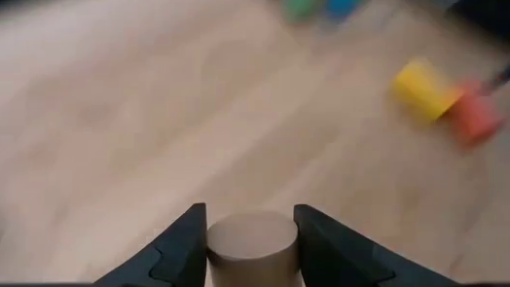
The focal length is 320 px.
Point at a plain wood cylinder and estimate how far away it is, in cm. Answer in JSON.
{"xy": [252, 265], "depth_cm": 8.8}
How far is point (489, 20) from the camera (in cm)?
40.9
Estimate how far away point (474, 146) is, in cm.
32.0
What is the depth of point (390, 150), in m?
0.305
